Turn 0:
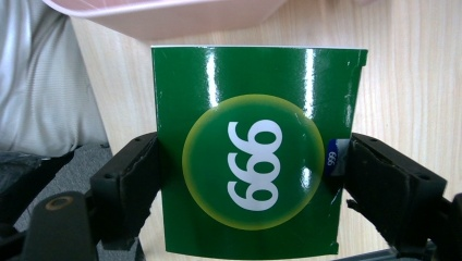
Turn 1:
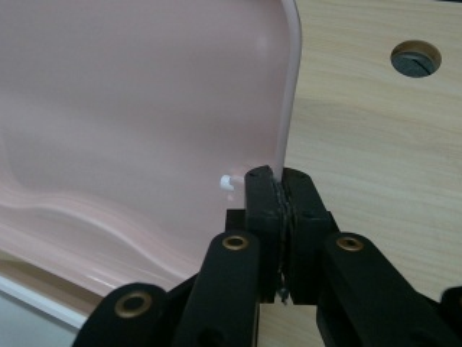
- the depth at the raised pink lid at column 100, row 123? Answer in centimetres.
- 18.5 centimetres
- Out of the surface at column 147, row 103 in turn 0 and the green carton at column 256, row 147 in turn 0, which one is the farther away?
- The surface at column 147, row 103 in turn 0
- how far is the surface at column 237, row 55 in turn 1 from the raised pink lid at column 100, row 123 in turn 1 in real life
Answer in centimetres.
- 9.8 centimetres
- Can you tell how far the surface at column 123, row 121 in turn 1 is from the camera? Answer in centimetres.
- 17.9 centimetres
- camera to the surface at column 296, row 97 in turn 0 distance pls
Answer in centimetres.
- 8.4 centimetres
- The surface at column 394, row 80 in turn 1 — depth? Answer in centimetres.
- 31.7 centimetres
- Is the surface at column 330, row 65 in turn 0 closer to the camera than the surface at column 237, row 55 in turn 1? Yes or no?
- Yes
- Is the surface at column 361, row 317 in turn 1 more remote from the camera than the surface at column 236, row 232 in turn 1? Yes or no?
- No
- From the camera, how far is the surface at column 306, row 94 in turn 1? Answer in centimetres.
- 33.3 centimetres
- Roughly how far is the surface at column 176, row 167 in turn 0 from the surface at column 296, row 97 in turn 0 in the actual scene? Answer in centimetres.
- 5.2 centimetres
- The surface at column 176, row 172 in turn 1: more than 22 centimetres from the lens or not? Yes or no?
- No
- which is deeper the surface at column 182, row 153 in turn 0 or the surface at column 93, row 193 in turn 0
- The surface at column 182, row 153 in turn 0
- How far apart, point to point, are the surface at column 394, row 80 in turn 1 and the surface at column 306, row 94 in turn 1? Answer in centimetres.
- 9.2 centimetres
